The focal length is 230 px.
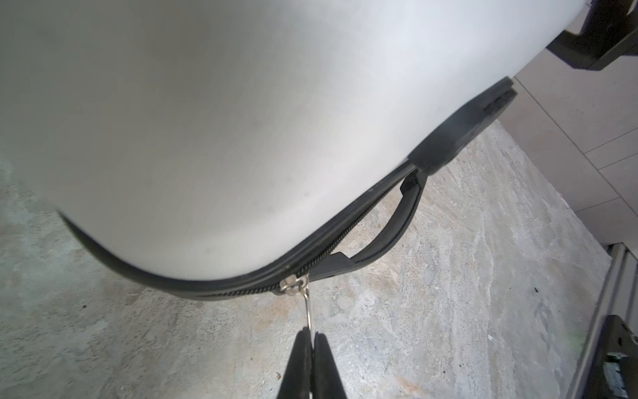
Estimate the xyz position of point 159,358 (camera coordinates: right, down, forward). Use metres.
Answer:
(-0.111, 0.103, 0.148)

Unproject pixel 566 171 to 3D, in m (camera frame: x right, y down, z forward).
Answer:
(0.537, -0.056, 0.527)

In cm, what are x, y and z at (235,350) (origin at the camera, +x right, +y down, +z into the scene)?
(-6.4, 10.8, 16.7)

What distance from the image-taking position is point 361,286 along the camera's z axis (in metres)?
0.23

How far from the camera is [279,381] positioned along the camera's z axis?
0.17 m

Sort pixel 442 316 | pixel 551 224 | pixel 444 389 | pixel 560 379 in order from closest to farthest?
1. pixel 444 389
2. pixel 442 316
3. pixel 560 379
4. pixel 551 224

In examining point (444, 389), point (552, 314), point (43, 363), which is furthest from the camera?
point (552, 314)

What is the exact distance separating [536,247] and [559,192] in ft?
0.84

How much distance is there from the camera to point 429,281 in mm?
270

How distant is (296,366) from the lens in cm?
6.8

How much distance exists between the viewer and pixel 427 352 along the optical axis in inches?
9.08

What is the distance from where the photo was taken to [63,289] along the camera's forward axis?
5.64 inches

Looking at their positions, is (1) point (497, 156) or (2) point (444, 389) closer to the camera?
(2) point (444, 389)

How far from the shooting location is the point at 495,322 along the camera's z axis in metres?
0.28

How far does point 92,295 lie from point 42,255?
4.3 cm

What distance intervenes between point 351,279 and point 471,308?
16.5cm

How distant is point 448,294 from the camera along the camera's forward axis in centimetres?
27.3

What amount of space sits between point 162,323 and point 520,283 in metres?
0.44

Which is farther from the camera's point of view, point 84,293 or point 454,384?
point 454,384

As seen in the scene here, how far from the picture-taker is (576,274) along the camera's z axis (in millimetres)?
398

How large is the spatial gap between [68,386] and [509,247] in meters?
0.50

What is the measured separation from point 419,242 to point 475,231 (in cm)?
11.4

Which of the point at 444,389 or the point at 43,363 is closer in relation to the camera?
the point at 43,363
